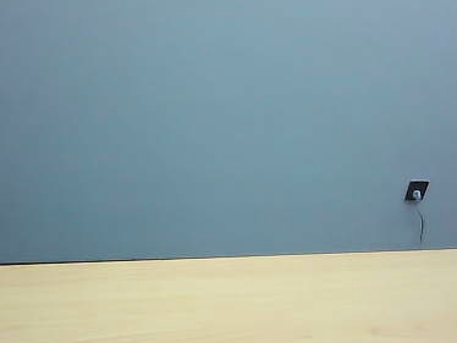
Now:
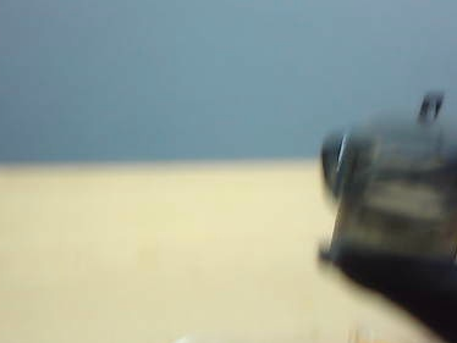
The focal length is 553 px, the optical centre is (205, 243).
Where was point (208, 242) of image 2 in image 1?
[202, 338]
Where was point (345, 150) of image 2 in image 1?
moved
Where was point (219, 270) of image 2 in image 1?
out of view
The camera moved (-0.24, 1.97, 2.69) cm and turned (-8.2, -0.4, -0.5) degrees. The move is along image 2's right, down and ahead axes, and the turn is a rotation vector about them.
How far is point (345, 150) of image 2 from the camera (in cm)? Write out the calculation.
In image 1: it moved, so can't triangulate
Depth ≈ 23.4 cm
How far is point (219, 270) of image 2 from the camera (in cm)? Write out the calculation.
In image 1: out of view, so can't triangulate
Depth ≈ 60.1 cm
